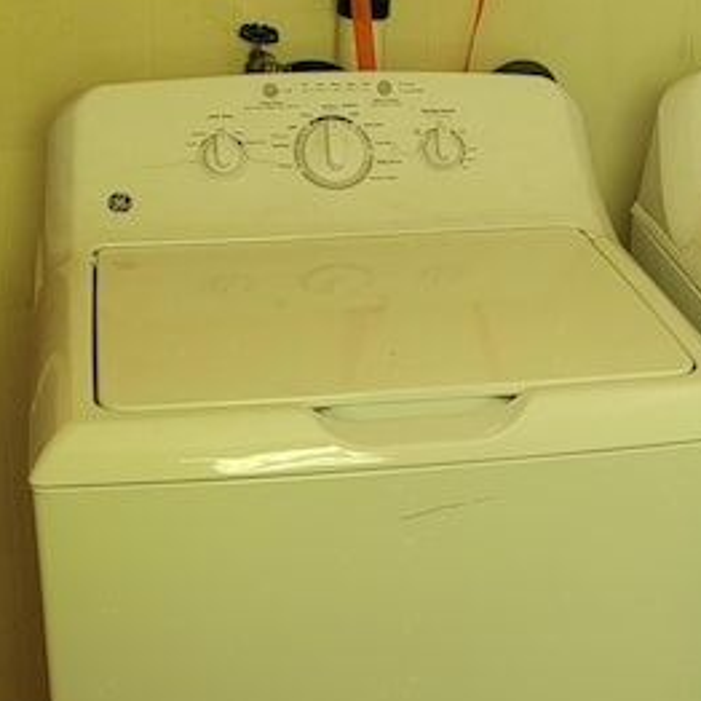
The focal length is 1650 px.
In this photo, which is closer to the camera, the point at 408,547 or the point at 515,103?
the point at 408,547

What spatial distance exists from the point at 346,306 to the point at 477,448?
280 millimetres

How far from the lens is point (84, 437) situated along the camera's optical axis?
4.43ft

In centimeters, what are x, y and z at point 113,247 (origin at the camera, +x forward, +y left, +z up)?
(179, 25, 11)

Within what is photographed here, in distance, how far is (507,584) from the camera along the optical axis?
143 centimetres

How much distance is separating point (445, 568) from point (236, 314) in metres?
0.34

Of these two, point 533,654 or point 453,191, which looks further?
point 453,191

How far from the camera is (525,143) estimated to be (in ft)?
6.17

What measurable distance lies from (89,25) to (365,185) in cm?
40

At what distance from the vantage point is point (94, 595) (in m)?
1.38

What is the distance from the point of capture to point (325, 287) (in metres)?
1.66

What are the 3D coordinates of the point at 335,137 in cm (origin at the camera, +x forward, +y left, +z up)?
(183, 1, 23)

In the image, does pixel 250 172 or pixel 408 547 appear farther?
pixel 250 172

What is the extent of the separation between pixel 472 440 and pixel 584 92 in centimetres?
84

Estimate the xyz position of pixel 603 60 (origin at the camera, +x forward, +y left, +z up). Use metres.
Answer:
(2.08, -0.32, 0.37)

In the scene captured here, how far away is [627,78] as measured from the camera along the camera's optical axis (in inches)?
82.3

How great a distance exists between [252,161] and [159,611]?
0.60 metres

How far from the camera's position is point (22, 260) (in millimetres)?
2068

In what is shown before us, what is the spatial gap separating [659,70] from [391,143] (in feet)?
1.46

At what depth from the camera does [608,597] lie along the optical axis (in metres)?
1.46

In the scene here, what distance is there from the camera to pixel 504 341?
152cm
